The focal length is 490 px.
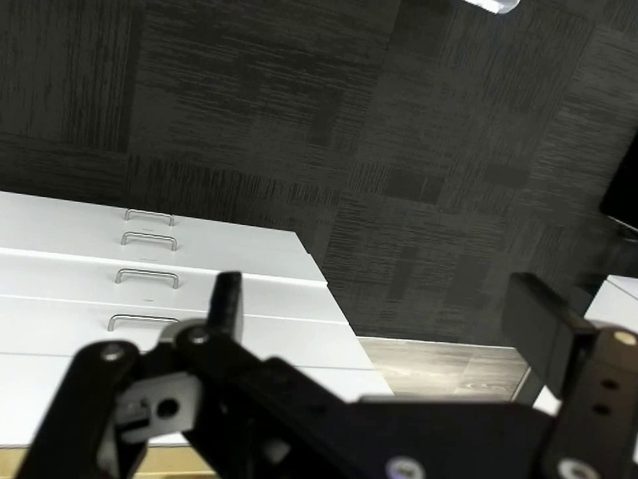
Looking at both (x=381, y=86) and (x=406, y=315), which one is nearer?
(x=381, y=86)

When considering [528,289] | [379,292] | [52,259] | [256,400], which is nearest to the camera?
[256,400]

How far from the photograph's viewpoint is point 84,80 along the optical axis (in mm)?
1112

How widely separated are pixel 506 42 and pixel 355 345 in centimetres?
100.3

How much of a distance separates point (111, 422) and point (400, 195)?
1.474 meters

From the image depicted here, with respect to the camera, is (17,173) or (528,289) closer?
(528,289)

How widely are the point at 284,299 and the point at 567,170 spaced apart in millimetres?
1171

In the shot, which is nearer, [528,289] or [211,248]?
[528,289]

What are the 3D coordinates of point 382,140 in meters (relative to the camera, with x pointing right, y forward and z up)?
(0.180, 1.421, 0.286)

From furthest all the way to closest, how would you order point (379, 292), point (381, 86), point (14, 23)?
1. point (379, 292)
2. point (381, 86)
3. point (14, 23)

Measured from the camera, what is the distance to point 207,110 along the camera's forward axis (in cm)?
122.9

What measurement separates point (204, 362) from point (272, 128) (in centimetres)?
124.9

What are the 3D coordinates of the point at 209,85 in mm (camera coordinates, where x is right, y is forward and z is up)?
(-274, 1205, 385)

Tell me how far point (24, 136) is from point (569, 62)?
1.500 m

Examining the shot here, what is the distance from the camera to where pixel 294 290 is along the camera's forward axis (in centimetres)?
102.3

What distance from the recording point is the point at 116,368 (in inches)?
3.88

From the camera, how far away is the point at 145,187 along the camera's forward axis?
1.268m

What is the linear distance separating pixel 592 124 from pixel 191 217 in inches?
50.49

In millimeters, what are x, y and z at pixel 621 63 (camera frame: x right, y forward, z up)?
(903, 1536, 527)

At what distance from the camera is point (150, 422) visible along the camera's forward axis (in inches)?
4.33

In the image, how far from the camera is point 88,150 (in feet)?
3.882

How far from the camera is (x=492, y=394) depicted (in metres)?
2.051

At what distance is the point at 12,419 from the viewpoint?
535 mm
